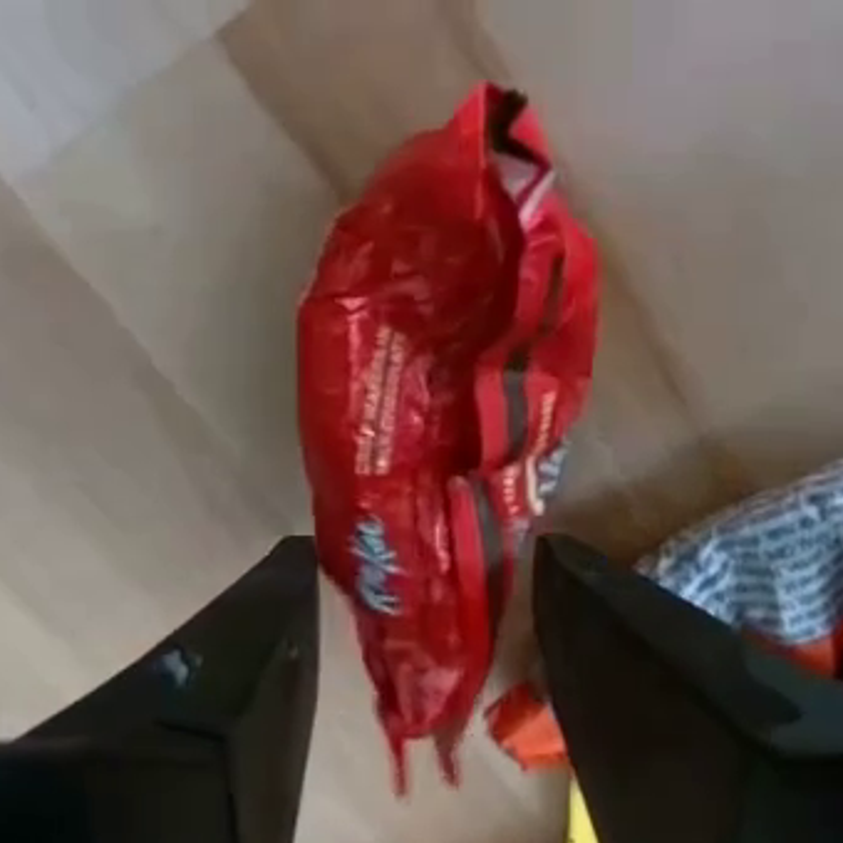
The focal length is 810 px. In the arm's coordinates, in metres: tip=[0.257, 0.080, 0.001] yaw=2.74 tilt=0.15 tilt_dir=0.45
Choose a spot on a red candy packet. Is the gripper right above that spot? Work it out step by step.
Red candy packet: pixel (437, 425)
Where the gripper would land: (448, 580)
Error right in the image ≈ -0.002 m
Error up in the image ≈ 0.028 m
Image right, in the arm's axes = (cos(yaw), sin(yaw)) = (cos(2.74), sin(2.74)) = (-0.920, 0.391)
Image up, in the arm's axes = (-sin(yaw), cos(yaw)) = (-0.391, -0.920)
Move = error right · image right + error up · image up = -0.002 · (-0.920, 0.391) + 0.028 · (-0.391, -0.920) = (-0.009, -0.027) m
New position = tip + move = (0.257, 0.080) + (-0.009, -0.027) = (0.248, 0.053) m
Length of the move = √((-0.009)² + (-0.027)²) = 0.028 m
Lined up (within 0.02 m)? 0.028 ≥ 0.02, so no
